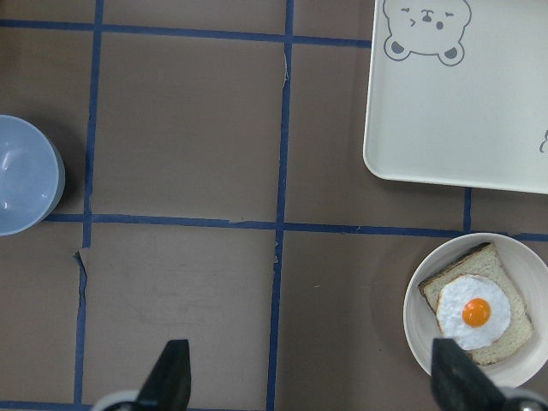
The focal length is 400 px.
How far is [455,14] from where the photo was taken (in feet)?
1.671

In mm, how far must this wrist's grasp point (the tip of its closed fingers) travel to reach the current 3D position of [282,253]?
341

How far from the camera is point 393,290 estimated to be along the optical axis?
1.657 feet

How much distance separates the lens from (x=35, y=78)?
49.3 centimetres

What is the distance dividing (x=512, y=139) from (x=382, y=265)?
0.234 m

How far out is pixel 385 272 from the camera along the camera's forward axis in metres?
0.505

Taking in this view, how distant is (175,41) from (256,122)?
0.144 metres

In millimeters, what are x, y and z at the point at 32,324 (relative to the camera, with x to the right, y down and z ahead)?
(-302, 145, 489)

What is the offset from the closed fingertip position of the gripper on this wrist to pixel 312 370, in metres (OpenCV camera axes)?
(0.033, 0.148, 0.341)

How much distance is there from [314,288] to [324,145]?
180mm

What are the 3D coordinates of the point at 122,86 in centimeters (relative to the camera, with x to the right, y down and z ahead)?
(-19.2, -15.0, 49.6)

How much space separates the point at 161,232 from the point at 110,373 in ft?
0.611

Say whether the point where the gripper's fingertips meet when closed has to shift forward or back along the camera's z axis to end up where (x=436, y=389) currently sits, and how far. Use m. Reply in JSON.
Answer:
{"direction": "back", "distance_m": 0.019}

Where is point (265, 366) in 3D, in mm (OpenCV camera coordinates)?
(-14, 200, 499)

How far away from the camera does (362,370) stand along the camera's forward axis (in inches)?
19.80

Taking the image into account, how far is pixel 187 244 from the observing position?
0.497 meters

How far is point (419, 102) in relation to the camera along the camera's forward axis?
0.507 m

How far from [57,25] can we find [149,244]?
297 millimetres

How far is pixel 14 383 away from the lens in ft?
1.601

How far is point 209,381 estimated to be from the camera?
49.6cm

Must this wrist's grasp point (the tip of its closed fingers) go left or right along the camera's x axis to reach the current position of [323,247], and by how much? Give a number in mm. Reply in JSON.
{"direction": "right", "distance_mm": 47}
